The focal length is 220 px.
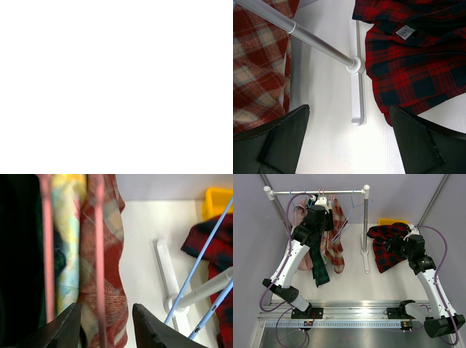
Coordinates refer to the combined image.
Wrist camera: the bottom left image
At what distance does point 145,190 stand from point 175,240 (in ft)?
0.539

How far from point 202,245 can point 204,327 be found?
20.6 centimetres

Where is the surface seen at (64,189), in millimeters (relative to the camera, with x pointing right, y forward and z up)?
(-52, 224, 71)

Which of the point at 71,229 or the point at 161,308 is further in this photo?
the point at 161,308

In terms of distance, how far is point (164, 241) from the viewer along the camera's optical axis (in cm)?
60.7

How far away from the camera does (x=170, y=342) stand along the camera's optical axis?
8.0 centimetres

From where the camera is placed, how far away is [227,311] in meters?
0.489

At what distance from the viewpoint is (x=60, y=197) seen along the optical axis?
22.3cm

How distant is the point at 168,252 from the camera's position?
0.604 metres

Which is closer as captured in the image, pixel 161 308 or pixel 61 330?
pixel 61 330

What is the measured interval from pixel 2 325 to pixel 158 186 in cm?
54.5

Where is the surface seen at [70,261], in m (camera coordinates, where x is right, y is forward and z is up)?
(-0.044, 0.210, -0.001)

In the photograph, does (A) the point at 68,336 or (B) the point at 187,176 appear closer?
(A) the point at 68,336

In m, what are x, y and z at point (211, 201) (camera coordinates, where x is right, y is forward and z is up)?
(0.266, 0.636, 0.166)

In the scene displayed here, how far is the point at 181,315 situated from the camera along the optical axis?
0.533 meters

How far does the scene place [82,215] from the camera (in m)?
0.229

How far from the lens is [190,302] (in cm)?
46.7

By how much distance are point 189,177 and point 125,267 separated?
0.299m

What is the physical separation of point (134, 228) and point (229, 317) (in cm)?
33.4

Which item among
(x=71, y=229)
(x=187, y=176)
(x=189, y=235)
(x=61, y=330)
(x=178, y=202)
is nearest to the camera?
(x=61, y=330)

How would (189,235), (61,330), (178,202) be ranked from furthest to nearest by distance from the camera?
(178,202), (189,235), (61,330)

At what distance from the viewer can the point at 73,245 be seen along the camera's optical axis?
215mm

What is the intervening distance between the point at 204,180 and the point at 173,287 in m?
0.313
